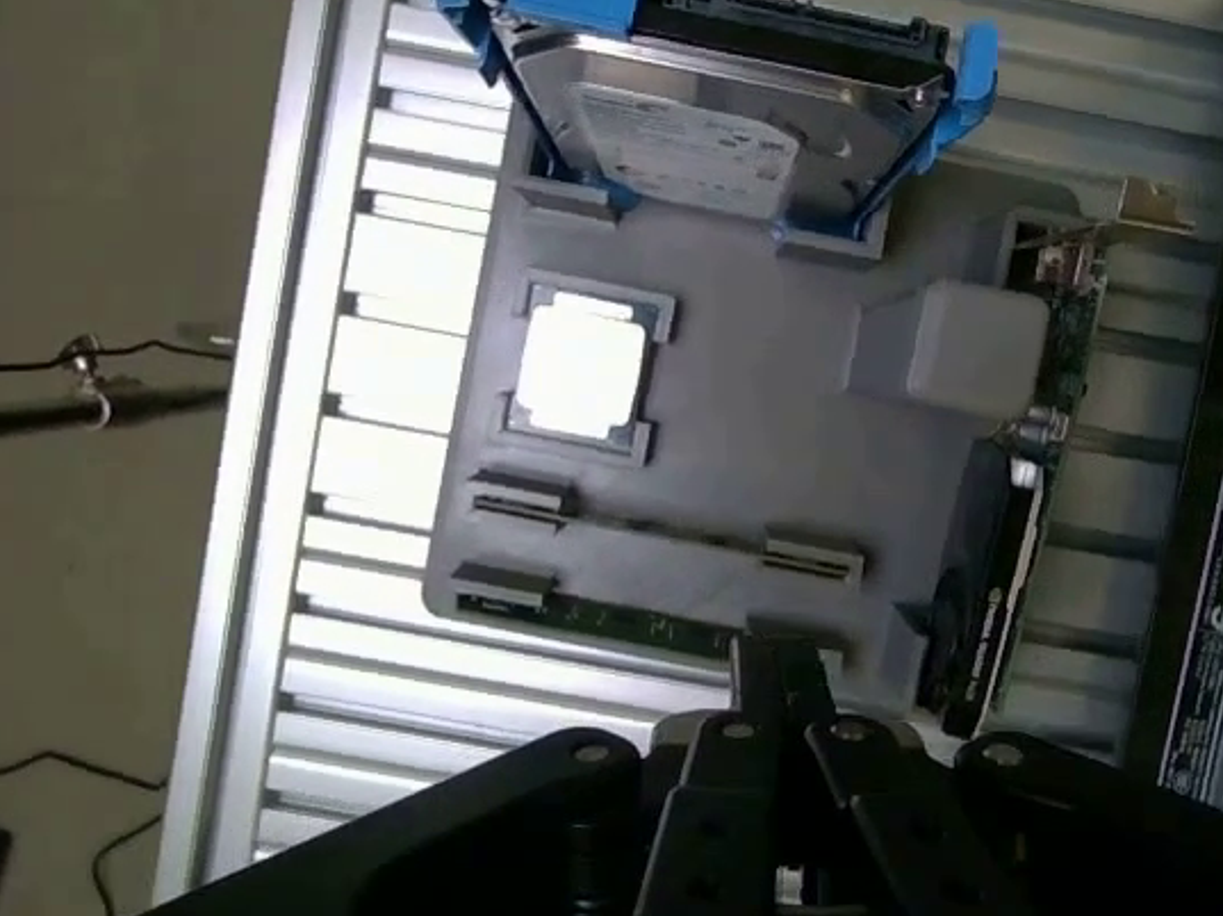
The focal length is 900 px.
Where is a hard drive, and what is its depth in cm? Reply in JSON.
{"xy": [693, 92], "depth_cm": 20.5}
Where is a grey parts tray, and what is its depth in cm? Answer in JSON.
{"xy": [729, 495], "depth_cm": 34.1}
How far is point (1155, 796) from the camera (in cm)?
9.3
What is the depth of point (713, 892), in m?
0.07
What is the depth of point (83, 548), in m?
1.26
